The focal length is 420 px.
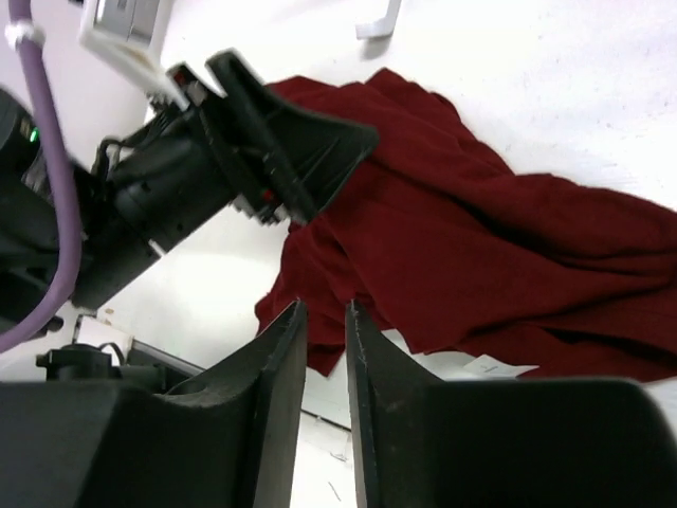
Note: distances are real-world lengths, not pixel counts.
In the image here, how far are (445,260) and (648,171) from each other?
0.452 ft

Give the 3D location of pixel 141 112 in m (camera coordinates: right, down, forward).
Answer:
(-0.378, -0.274, 0.786)

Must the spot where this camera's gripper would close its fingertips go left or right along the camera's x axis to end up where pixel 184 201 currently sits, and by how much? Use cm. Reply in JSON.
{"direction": "left", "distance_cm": 8.2}

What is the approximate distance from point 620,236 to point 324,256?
0.206 metres

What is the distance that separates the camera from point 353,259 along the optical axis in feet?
1.007

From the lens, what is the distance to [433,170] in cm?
29.2

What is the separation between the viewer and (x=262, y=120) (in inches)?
8.59

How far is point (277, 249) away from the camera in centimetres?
45.8

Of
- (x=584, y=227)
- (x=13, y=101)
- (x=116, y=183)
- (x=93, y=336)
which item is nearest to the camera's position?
(x=13, y=101)

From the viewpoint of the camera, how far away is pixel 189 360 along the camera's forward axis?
0.518 meters

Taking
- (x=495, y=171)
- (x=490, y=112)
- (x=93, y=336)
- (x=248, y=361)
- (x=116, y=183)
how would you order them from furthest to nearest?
1. (x=93, y=336)
2. (x=490, y=112)
3. (x=495, y=171)
4. (x=116, y=183)
5. (x=248, y=361)

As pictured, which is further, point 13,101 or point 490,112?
point 490,112

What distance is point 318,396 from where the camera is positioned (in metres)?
0.380

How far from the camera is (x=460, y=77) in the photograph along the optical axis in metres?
0.360

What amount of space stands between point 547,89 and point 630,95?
0.056 metres

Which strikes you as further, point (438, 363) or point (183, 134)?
point (438, 363)

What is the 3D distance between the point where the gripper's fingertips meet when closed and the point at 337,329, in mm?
211

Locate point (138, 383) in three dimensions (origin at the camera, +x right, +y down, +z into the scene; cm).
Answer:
(-23.8, 14.8, 48.7)

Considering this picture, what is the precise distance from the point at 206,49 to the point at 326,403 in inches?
22.91

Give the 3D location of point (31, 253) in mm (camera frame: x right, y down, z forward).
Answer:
(-143, -2, 191)

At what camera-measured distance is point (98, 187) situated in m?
0.210

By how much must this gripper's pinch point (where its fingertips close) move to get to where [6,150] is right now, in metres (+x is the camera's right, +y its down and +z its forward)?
(-0.116, -0.058, 0.001)

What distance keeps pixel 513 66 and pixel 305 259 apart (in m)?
0.234

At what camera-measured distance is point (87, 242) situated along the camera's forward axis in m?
0.214

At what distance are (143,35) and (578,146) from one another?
0.279 m

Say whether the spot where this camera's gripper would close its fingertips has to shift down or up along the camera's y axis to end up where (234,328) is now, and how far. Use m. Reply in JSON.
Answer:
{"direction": "down", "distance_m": 0.062}

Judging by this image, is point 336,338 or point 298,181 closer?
point 298,181
